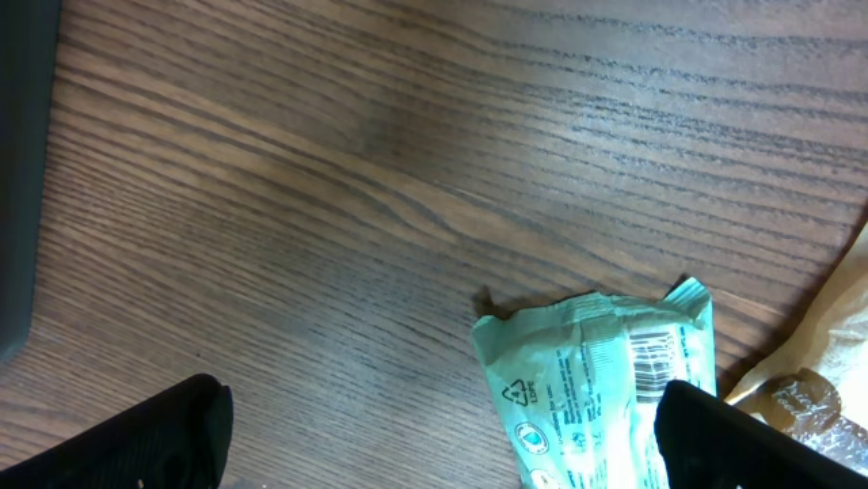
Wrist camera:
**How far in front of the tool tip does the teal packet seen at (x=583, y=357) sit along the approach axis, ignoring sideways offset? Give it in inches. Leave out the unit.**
1.7

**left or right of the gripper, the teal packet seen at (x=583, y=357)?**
right

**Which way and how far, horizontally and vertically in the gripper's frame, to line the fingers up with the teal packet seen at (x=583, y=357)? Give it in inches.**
right: 2.0 and down: 1.0

